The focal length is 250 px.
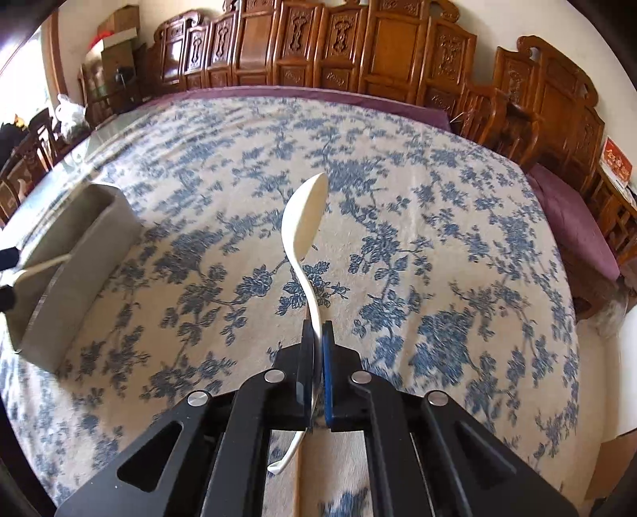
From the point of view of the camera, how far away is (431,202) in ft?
0.83

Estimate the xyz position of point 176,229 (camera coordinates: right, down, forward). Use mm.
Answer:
(-143, -40, 220)

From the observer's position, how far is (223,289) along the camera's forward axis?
18.3 centimetres

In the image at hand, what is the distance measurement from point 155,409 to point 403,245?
0.24m

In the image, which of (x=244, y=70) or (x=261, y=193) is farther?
(x=244, y=70)

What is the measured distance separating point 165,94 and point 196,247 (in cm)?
183.9

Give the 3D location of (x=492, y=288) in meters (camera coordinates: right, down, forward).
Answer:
(0.166, 0.019, 0.189)

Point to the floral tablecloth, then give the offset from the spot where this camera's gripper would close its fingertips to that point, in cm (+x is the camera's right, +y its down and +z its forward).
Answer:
[438,239], offset (11.9, -6.5, 9.1)

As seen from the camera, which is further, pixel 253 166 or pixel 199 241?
pixel 253 166

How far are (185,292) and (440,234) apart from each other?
242 mm

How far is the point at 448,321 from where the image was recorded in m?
0.17

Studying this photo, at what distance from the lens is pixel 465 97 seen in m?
0.66

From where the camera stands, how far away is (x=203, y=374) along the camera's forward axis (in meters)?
0.14

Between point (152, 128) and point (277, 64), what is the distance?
0.87 metres

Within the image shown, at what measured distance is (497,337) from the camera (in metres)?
0.16

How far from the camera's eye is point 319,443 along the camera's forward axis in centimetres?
12.2

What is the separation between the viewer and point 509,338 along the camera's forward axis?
15.9cm

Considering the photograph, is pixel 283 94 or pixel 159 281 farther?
pixel 283 94
